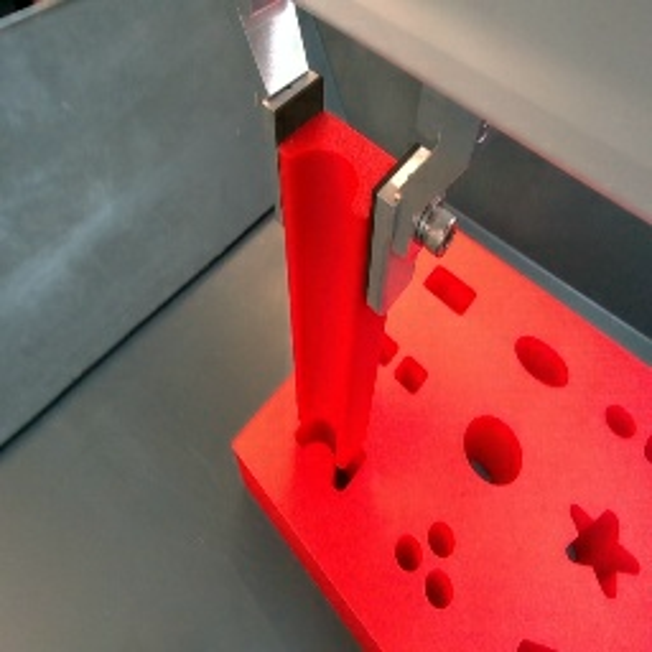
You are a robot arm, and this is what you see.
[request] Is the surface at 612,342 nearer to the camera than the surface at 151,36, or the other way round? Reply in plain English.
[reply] Going with the surface at 612,342.
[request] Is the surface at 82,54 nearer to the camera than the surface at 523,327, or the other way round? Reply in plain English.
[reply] Going with the surface at 523,327.
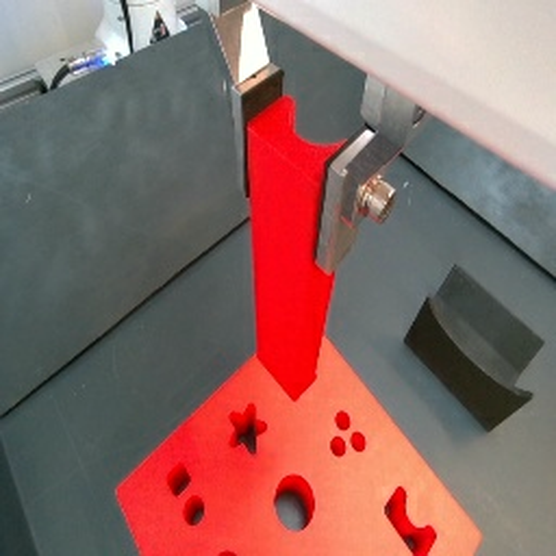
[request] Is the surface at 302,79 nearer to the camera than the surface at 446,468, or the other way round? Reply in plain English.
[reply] Going with the surface at 446,468.
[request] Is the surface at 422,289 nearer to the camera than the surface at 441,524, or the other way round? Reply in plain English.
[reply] Going with the surface at 441,524.
